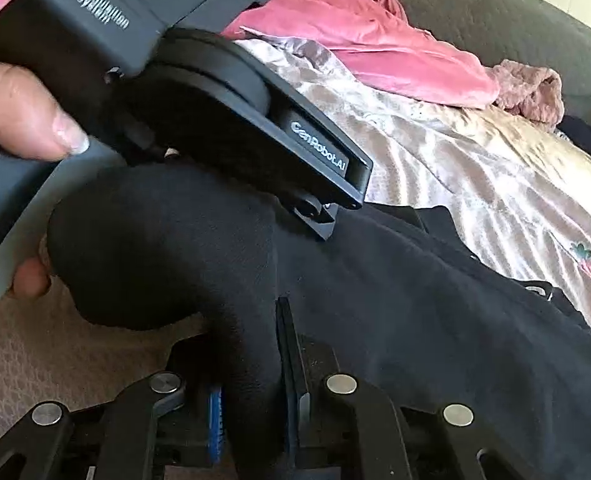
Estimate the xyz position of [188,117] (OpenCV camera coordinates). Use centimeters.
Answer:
(-2.5, -2.9, 8.5)

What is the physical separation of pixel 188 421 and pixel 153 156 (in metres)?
0.069

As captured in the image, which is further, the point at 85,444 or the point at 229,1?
the point at 229,1

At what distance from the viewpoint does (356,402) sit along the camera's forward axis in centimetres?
7.5

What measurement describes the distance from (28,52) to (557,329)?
0.974 ft

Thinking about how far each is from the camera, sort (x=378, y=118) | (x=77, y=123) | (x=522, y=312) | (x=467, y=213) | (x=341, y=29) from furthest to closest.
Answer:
(x=341, y=29) → (x=378, y=118) → (x=467, y=213) → (x=522, y=312) → (x=77, y=123)

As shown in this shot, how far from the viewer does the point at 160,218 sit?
8.8 cm

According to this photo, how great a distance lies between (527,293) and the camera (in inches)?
8.89

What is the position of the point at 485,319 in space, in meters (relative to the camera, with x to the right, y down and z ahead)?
(0.104, 0.044, 0.189)

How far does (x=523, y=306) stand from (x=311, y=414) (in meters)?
0.204

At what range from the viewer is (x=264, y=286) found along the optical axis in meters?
0.094

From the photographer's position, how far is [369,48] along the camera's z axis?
2.487ft

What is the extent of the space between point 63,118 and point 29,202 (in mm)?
27

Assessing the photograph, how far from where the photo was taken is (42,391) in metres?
0.108

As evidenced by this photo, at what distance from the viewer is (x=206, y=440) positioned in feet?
0.219

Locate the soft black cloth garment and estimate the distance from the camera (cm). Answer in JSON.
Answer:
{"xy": [473, 335], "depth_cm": 17.8}

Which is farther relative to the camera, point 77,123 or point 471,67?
point 471,67

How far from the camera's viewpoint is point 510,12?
4.743 feet
